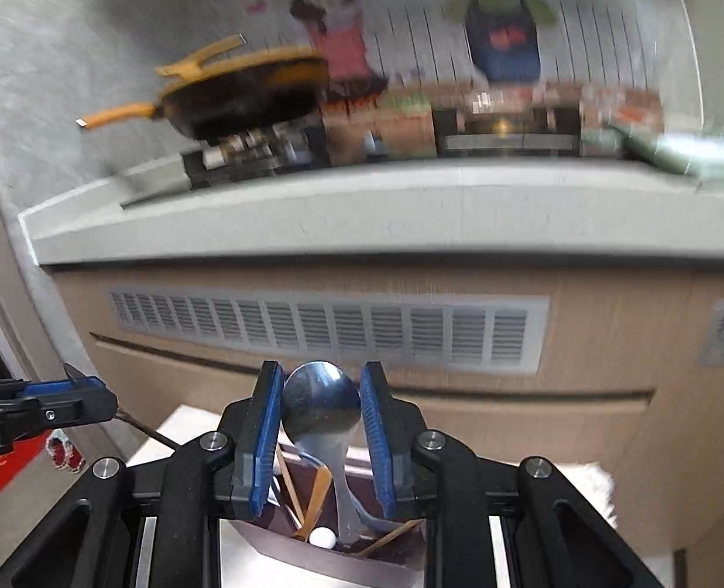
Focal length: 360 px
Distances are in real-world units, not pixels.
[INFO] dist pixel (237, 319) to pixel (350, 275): 15 centimeters
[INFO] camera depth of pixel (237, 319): 39 centimeters
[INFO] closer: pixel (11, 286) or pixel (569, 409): Pixel (569, 409)
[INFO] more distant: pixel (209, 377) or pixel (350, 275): Pixel (209, 377)
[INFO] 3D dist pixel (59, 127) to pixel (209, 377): 60 centimeters
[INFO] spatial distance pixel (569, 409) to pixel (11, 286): 86 centimeters
